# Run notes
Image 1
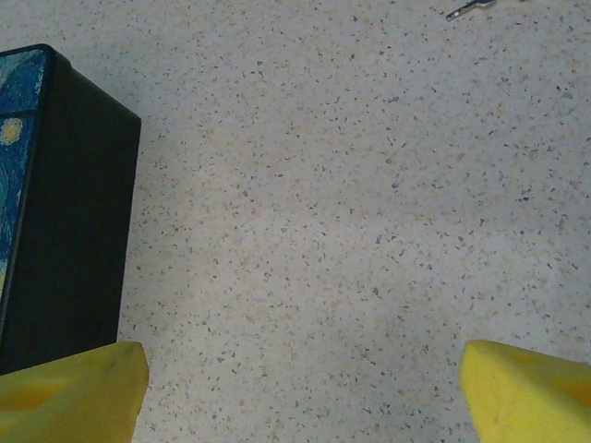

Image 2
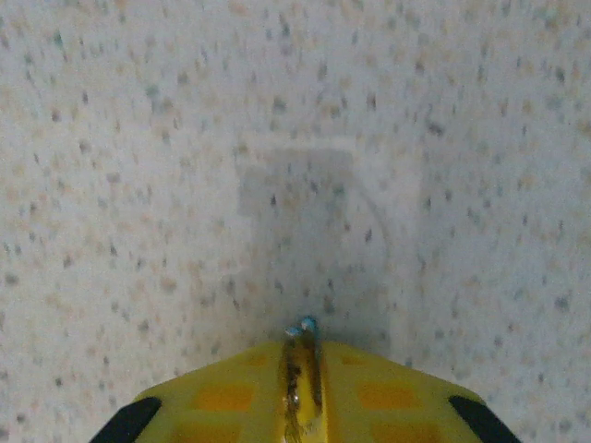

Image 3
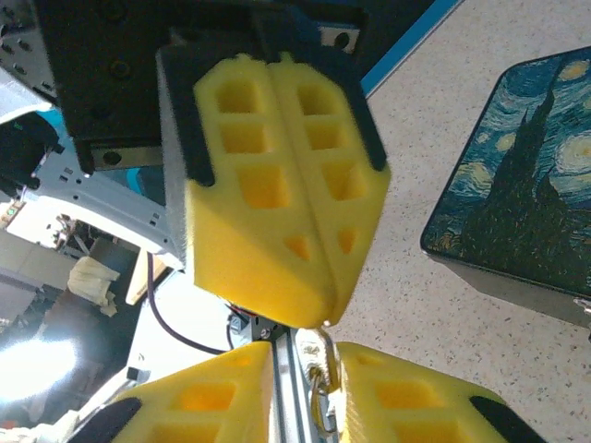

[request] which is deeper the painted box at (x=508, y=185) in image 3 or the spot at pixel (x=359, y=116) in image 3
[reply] painted box at (x=508, y=185) in image 3
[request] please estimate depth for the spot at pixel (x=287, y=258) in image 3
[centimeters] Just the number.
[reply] 7.4
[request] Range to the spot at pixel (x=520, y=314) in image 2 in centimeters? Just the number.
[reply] 9.7
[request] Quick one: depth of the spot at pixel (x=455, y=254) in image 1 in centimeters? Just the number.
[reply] 21.3
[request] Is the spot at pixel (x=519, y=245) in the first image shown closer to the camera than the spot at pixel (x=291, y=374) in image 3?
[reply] Yes
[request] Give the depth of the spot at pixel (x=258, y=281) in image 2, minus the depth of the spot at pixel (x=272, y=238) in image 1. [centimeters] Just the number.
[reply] -15.0
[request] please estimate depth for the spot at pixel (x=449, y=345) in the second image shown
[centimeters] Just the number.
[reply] 9.8
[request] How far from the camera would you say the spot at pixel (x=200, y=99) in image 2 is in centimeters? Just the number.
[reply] 9.1
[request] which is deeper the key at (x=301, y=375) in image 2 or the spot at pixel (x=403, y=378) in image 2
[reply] key at (x=301, y=375) in image 2
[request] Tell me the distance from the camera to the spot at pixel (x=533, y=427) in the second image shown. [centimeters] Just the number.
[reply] 10.0
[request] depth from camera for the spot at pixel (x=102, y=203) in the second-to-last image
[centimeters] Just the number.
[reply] 9.2
